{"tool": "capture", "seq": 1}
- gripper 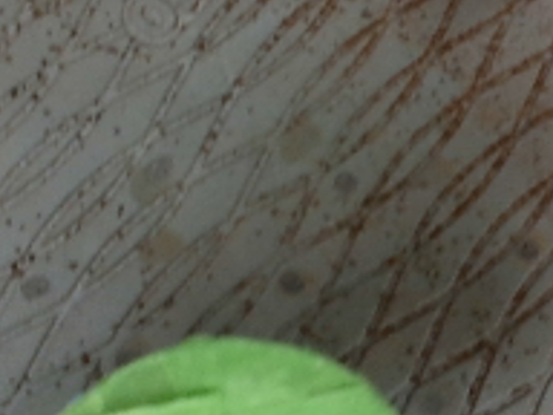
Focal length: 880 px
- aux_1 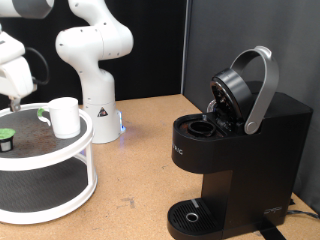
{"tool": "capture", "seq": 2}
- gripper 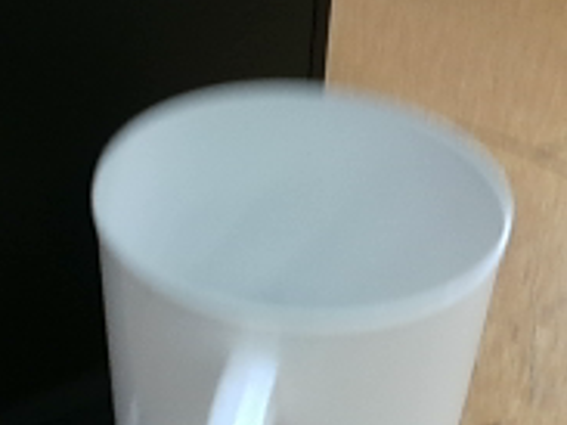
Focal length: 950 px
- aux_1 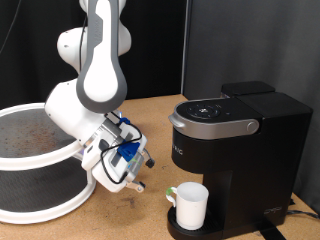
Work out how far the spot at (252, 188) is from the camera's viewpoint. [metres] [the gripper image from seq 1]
0.147
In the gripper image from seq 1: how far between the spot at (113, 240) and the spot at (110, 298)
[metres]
0.009
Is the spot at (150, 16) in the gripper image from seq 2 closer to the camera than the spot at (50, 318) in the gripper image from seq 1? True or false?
false
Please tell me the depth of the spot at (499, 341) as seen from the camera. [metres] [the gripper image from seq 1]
0.143
